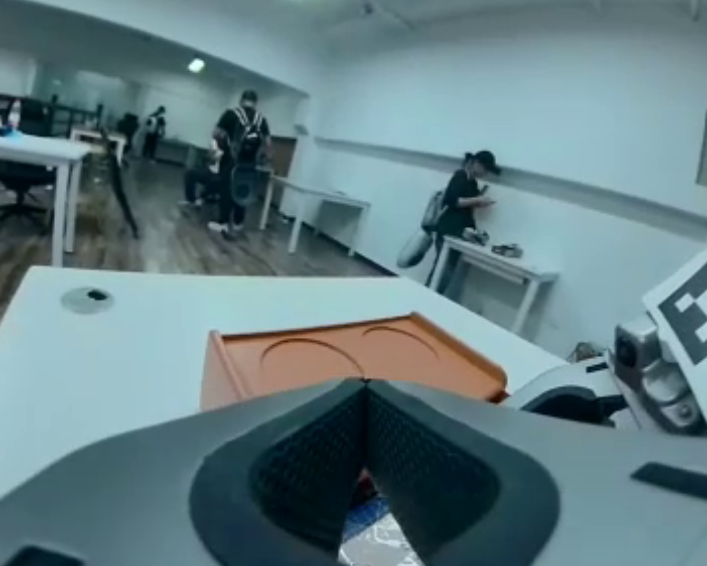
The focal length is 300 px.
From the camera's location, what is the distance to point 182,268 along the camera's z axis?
2115 millimetres

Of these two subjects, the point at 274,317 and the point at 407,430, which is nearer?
the point at 407,430

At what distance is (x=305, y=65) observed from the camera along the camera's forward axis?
3.902 meters

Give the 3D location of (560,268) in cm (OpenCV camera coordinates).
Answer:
(167.8, -6.9, 219.2)

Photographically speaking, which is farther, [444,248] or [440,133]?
[440,133]

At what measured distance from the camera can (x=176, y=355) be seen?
301mm

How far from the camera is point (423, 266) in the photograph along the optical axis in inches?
122.64

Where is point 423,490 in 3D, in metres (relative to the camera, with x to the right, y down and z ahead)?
(0.020, 0.061, 0.082)

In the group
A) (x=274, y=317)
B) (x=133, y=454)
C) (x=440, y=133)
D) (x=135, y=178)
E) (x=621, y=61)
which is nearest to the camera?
(x=133, y=454)

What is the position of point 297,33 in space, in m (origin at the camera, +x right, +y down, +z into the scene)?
(-0.875, -3.664, 3.567)

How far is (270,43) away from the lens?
3.445 metres

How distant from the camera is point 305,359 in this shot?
24.6 cm

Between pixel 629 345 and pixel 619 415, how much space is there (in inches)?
1.50

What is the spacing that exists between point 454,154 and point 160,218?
126.07 inches

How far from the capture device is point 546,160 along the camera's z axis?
2.132 metres

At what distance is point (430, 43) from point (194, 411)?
394.0cm

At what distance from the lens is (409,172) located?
3.242 m

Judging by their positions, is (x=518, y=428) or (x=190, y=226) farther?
(x=190, y=226)

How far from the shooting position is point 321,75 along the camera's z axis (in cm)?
412.7

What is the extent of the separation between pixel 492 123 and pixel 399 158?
3.865 feet

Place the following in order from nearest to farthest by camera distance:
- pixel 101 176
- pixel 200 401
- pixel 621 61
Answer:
pixel 200 401 < pixel 621 61 < pixel 101 176

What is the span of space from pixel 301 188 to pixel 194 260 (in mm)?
1405

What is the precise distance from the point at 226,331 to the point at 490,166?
260.9 centimetres
